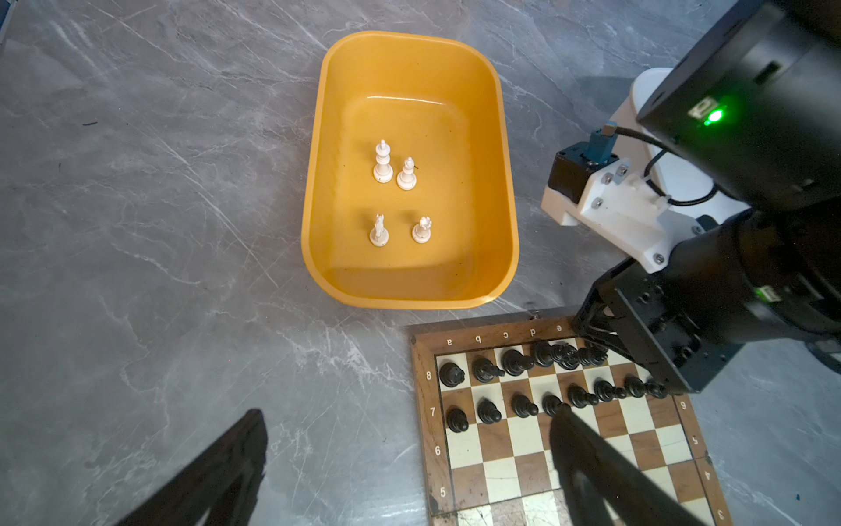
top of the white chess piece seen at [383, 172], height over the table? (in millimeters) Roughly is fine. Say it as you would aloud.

forty-four millimetres

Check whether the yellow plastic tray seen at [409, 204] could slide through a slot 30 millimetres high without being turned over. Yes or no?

no

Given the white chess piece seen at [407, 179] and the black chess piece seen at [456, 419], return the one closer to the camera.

the black chess piece

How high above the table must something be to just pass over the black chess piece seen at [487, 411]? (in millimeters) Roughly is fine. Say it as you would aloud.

thirty-seven millimetres

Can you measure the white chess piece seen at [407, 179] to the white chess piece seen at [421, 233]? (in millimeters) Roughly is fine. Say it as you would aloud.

fifty-six millimetres

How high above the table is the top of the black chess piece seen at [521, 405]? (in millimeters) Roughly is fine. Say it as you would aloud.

thirty-seven millimetres

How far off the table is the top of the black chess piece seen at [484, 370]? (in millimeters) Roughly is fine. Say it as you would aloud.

forty-four millimetres

